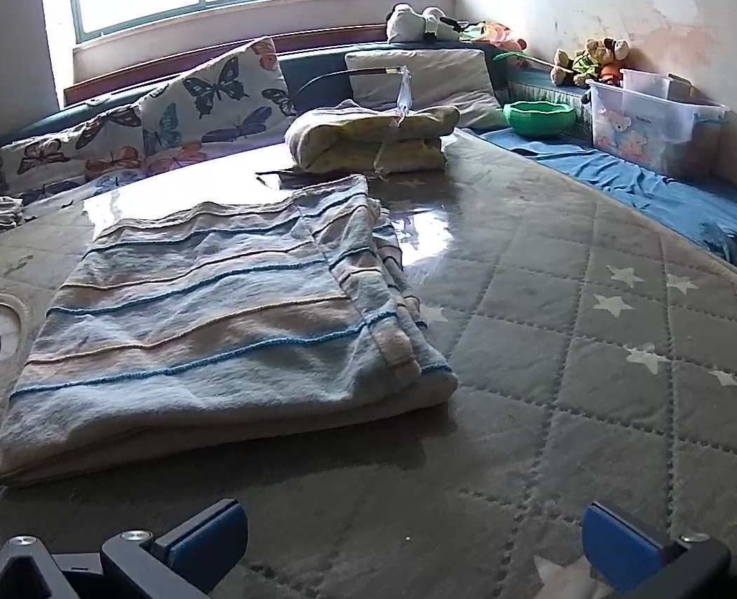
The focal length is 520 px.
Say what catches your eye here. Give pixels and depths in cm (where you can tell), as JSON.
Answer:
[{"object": "green bowl", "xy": [541, 118], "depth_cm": 170.7}, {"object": "clear plastic box", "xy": [652, 119]}]

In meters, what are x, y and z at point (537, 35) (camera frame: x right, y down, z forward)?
(0.757, -1.283, 2.146)

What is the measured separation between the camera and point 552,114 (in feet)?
5.596

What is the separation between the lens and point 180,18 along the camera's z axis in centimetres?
225.6

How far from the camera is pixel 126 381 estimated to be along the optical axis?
20.4 centimetres

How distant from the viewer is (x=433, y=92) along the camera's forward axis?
1972 millimetres

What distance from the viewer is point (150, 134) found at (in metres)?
1.710

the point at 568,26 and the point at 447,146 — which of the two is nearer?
the point at 447,146

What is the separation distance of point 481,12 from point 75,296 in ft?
9.317

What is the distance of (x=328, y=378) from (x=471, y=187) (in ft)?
0.939

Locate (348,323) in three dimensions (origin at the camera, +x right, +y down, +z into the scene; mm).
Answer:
(-8, 10, 213)

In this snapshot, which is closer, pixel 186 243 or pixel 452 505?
pixel 452 505

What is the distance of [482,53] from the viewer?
2.036m

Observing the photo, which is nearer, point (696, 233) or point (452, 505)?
point (452, 505)

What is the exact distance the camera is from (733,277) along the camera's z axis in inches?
11.08

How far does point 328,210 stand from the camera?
31.1 centimetres

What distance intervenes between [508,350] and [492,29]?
2460 mm

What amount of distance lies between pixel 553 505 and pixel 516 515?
0.014 metres
